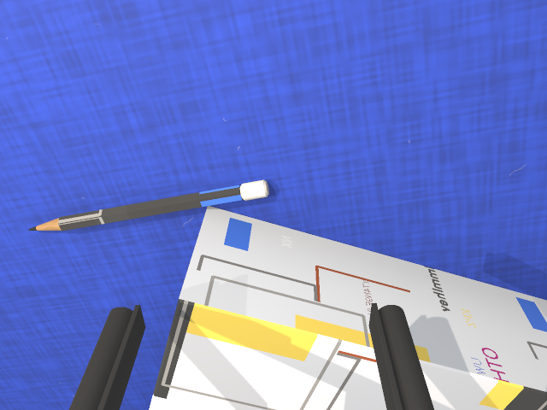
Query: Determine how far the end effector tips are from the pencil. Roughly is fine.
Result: 9 cm
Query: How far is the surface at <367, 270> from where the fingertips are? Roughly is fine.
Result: 8 cm
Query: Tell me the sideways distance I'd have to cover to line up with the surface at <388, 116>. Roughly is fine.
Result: right 5 cm
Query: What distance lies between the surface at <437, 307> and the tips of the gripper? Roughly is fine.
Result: 10 cm
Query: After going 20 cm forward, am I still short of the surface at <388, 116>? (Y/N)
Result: N
